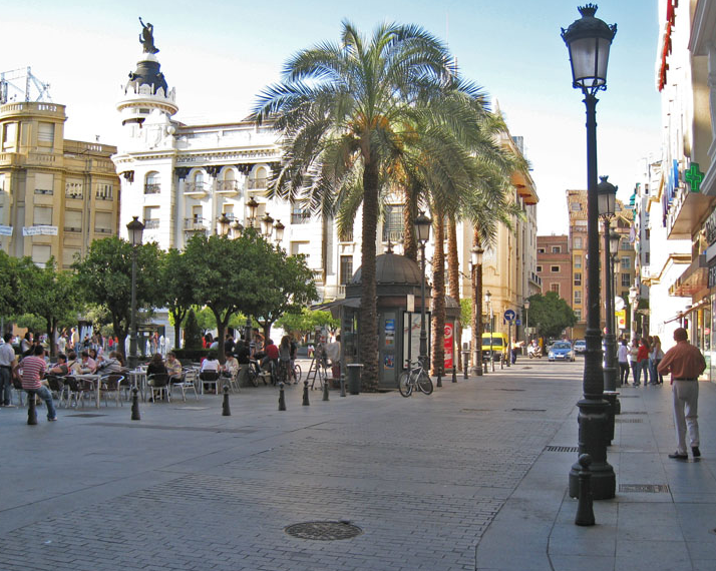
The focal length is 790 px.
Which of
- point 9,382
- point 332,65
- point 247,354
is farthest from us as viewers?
point 247,354

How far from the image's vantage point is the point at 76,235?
245 ft

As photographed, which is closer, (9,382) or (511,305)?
(9,382)

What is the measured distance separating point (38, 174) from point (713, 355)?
6264 centimetres

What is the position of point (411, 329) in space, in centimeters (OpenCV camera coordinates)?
(179, 146, 2642)

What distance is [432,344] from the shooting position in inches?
1214

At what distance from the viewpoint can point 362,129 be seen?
74.7 ft

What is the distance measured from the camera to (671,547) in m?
6.03

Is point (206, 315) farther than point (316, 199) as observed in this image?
Yes

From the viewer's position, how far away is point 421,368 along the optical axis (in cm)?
2187

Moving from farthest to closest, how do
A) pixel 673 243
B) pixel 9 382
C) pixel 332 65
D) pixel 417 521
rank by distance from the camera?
pixel 673 243
pixel 332 65
pixel 9 382
pixel 417 521

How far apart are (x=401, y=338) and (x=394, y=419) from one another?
8801 millimetres

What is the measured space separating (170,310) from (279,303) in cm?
433

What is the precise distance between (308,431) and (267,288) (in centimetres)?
1459

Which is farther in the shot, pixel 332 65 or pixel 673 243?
pixel 673 243

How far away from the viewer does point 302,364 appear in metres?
52.4

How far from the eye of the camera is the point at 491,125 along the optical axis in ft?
108

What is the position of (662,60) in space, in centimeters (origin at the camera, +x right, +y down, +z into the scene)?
(1211, -896, 3137)

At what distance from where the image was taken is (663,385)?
91.9 feet

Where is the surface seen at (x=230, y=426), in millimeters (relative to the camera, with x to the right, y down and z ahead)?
(-2271, 2503, 14054)

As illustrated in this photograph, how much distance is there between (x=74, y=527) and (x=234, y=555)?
1.68 m

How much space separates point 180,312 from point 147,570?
24.9m

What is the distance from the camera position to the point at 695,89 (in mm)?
18754
